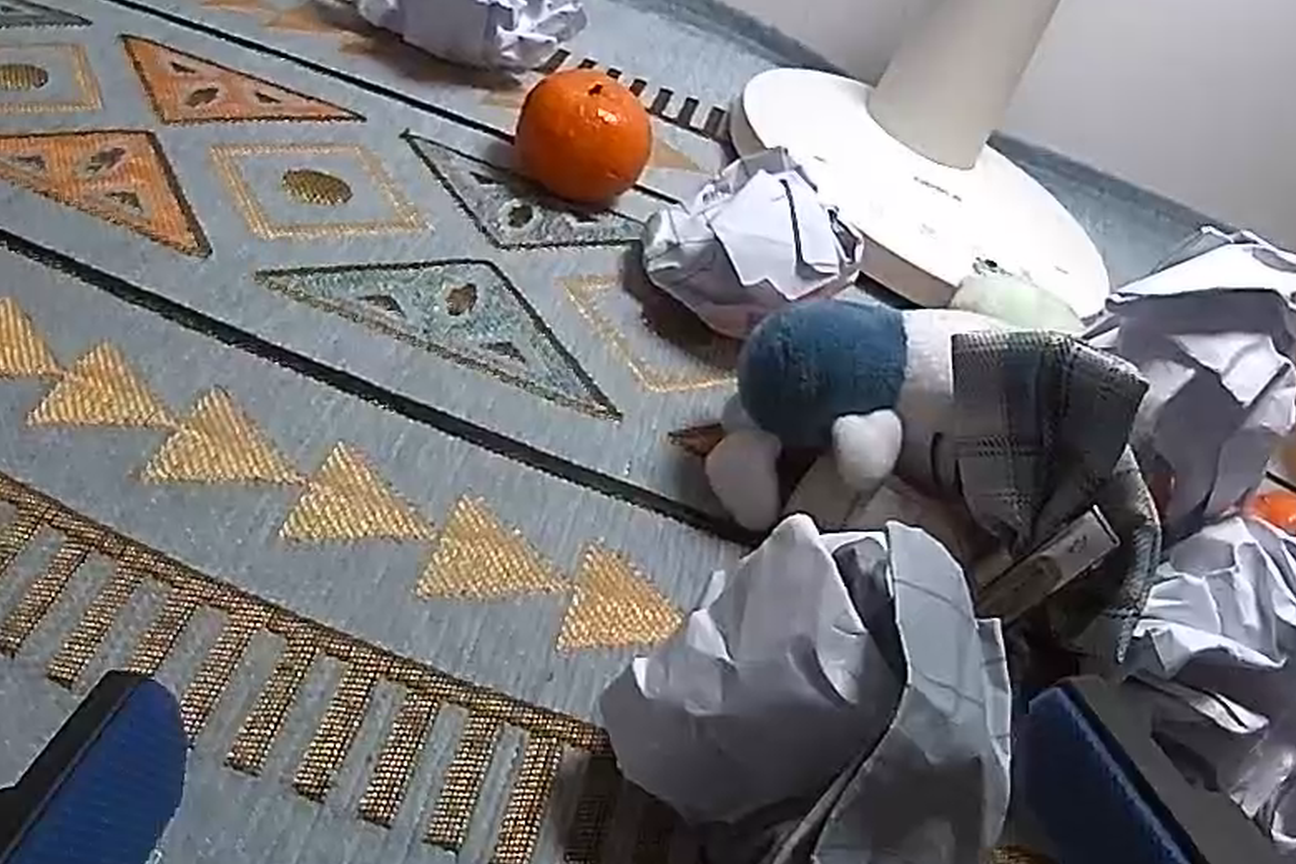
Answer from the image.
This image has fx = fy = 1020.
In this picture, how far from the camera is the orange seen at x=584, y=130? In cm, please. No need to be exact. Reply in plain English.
The distance between the lens and the orange seen at x=584, y=130 is 27 cm.
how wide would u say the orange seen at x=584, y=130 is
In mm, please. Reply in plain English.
The physical width of the orange seen at x=584, y=130 comes out to 38 mm.
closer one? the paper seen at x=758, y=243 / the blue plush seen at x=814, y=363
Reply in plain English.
Comparing how far the paper seen at x=758, y=243 and the blue plush seen at x=814, y=363 are from the camera, the nearer is the blue plush.
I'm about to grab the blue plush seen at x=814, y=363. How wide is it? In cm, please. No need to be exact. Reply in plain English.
For the blue plush seen at x=814, y=363, the width is 3 cm.
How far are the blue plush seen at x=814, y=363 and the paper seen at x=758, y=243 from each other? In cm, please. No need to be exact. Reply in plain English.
A straight line from the blue plush seen at x=814, y=363 to the paper seen at x=758, y=243 would be 5 cm long.
